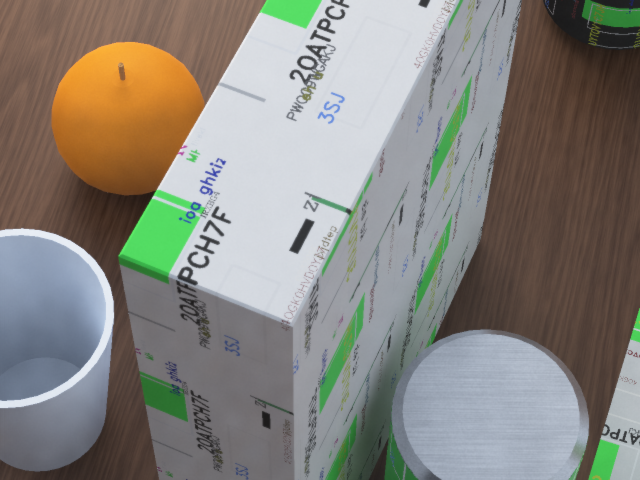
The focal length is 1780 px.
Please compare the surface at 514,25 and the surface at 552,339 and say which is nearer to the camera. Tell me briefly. The surface at 514,25 is in front.
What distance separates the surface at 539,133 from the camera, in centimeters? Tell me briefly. It's about 85.6 cm away.
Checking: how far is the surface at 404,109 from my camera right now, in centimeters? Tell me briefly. About 52.7 cm.
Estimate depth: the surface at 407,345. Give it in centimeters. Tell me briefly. The surface at 407,345 sits about 72.4 cm away.
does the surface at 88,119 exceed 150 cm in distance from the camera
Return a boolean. false
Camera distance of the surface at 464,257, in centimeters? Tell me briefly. I'd estimate 79.4 cm.
